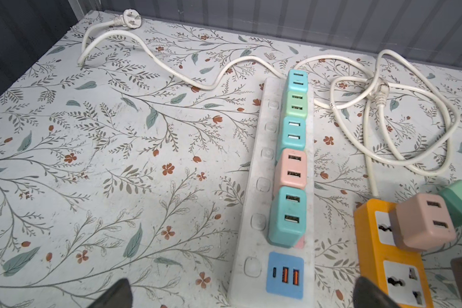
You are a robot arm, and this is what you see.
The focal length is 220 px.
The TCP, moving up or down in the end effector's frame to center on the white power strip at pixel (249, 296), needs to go 0.100 m down.
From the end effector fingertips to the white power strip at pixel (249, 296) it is 0.119 m.
